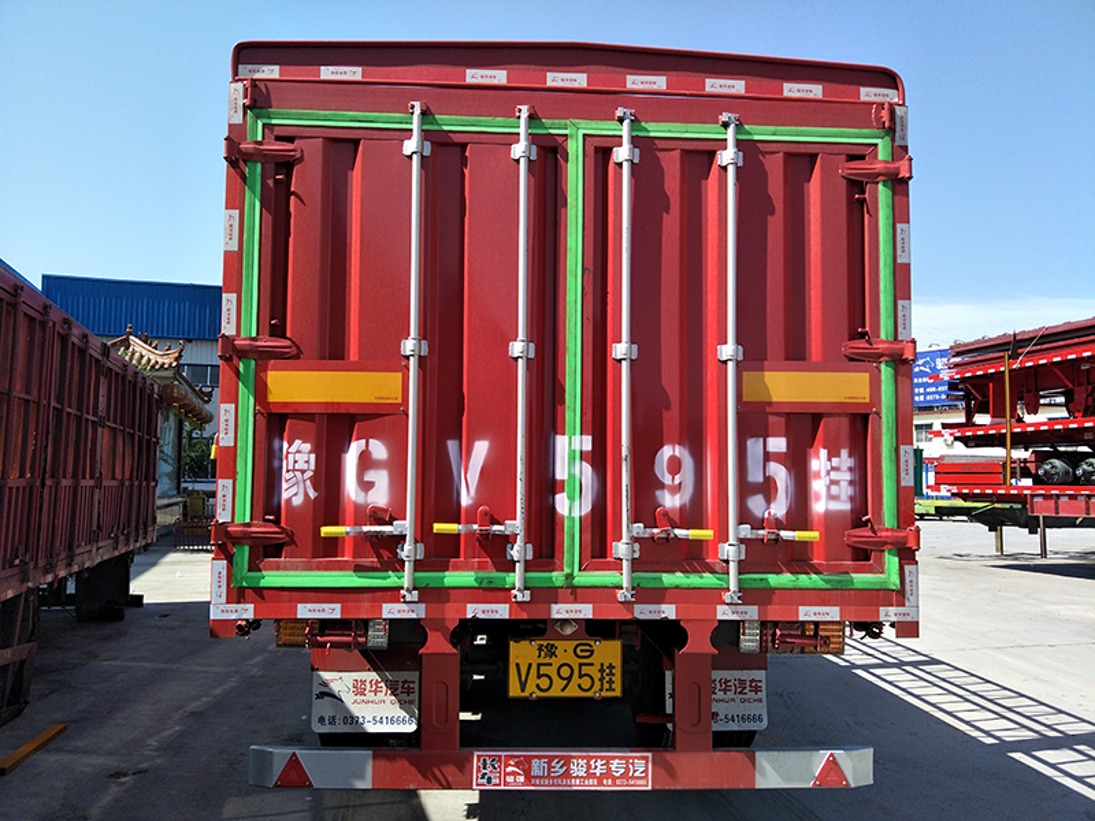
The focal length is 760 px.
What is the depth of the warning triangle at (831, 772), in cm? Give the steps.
Endpoints: (812, 784), (850, 784)
Physical size: about 14.6 cm
Size in the image = 850 - 812 = 38 px
Distance from the camera = focal length * physical size / size in the image = 760 * 14.6 / 38 = 292.0 cm
